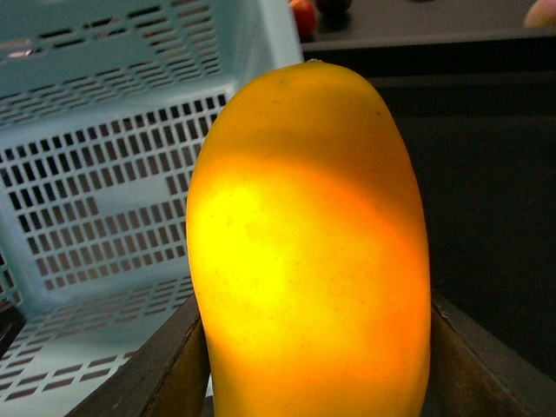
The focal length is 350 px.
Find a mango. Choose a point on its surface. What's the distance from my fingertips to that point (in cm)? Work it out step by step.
Where the fingertips would meet: at (305, 290), depth ≈ 10.0 cm
Mango: at (307, 251), depth ≈ 6.6 cm
Ahead = object depth - fingertip depth = 6.6 - 10.0 = -3.4 cm
Right of the fingertips ≈ -0.2 cm
Down from the fingertips ≈ -1.5 cm
Straight-line distance = √(ahead² + right² + down²) = √((-3.4)² + (-0.2)² + (-1.5)²) = 3.7 cm
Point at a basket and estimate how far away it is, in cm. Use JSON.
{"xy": [116, 87], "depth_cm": 33.9}
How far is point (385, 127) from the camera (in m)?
0.075
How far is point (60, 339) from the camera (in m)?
0.339
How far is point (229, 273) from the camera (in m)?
0.070
